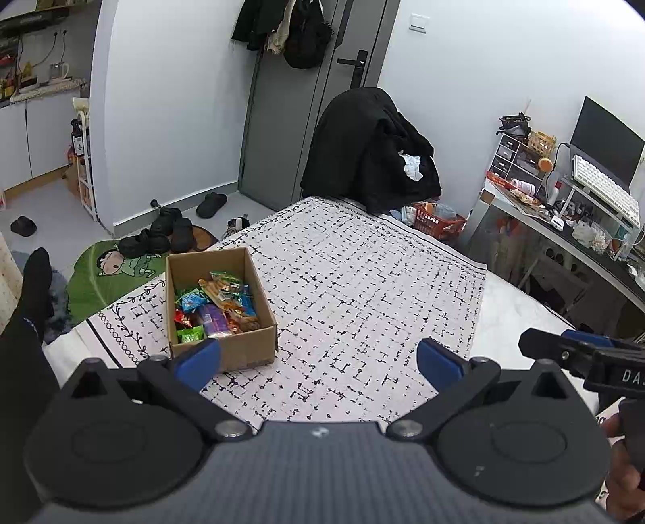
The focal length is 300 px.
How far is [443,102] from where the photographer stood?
1049 millimetres

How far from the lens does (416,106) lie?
1.126m

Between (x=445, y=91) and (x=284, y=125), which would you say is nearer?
(x=445, y=91)

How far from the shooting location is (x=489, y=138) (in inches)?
39.24

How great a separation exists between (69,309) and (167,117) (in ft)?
3.259

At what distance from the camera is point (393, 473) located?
45 mm

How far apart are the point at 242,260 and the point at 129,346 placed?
0.839 ft

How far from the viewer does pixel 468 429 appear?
5.4 centimetres

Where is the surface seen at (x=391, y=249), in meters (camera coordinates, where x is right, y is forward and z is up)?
(0.196, 0.796, 0.052)

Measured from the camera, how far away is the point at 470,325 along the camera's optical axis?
60.2 centimetres

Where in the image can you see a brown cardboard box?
(226, 347)

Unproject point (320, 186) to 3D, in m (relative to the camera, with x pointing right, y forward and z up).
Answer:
(0.003, 0.946, 0.264)

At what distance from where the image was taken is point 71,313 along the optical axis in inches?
33.20

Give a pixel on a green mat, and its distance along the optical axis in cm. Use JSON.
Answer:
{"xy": [109, 274], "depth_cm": 106.8}

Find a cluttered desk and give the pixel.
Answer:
(564, 218)

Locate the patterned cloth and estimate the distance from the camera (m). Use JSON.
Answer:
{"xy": [355, 282], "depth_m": 0.658}

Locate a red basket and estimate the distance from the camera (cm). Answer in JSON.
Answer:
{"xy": [437, 224], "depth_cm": 88.6}

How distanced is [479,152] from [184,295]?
118.5 centimetres

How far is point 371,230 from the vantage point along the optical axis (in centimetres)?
85.2

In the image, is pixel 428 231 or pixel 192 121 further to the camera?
pixel 192 121

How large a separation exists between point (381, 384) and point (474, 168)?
1041 millimetres

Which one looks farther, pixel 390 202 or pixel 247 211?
pixel 247 211
